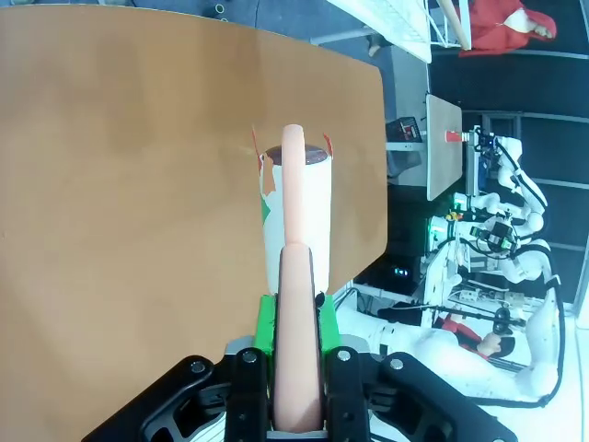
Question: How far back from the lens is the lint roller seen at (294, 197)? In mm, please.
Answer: 155 mm

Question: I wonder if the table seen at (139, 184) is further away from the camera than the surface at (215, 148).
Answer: no

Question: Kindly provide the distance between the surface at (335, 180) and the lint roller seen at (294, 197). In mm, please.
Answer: 625 mm

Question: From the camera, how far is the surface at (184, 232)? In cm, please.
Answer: 45.2 cm

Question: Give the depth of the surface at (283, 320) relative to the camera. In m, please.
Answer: 0.124 m

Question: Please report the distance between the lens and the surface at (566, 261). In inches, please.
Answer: 138.8 in

